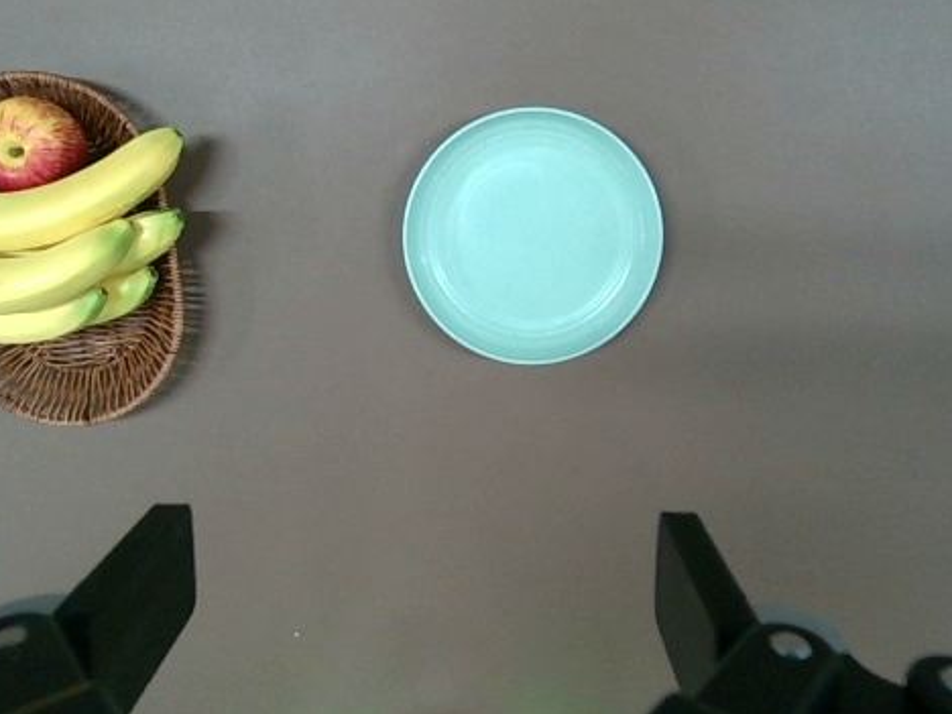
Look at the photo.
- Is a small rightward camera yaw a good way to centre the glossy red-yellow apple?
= no
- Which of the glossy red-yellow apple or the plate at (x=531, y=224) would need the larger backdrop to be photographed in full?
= the plate
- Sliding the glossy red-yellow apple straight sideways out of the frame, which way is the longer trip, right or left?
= right
